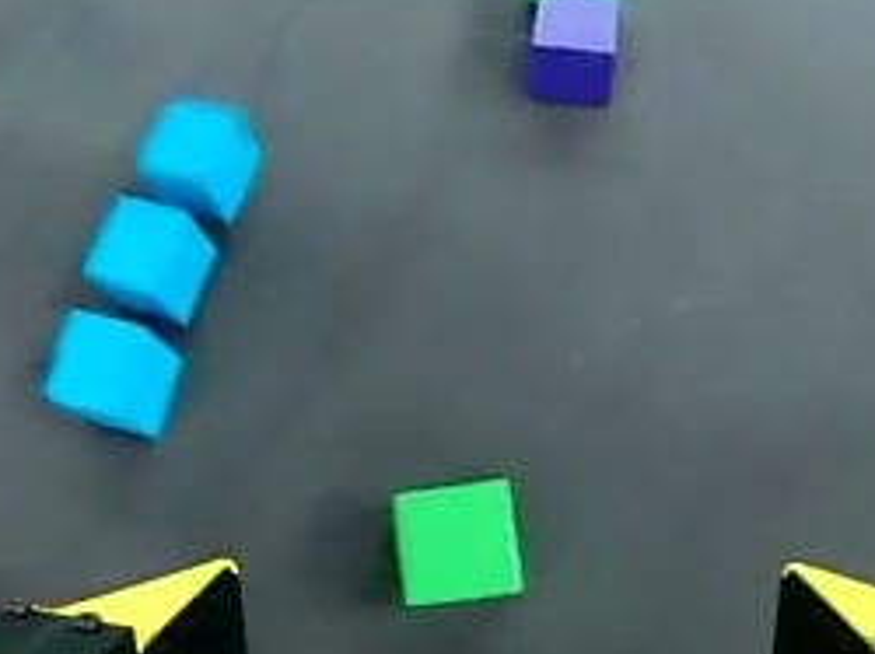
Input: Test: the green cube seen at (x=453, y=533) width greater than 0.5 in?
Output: Yes.
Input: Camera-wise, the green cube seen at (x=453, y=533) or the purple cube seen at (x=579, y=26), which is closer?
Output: The green cube.
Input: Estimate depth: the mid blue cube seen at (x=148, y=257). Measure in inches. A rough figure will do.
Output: 9 in.
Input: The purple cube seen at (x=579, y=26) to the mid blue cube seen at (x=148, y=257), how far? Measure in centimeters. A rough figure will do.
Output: 17 cm.
